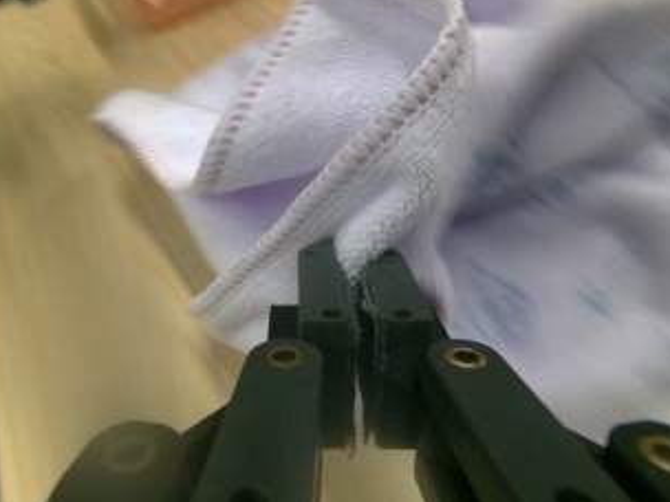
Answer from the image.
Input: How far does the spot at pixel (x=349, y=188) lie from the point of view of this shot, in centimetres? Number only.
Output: 10.3
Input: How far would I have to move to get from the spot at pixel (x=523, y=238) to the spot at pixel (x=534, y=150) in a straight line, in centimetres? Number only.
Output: 3.9
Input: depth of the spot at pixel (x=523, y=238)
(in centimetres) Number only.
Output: 17.9
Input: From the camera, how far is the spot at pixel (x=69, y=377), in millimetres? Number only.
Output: 173
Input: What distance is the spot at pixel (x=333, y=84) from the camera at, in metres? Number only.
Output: 0.143
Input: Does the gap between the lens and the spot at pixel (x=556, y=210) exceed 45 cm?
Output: nope
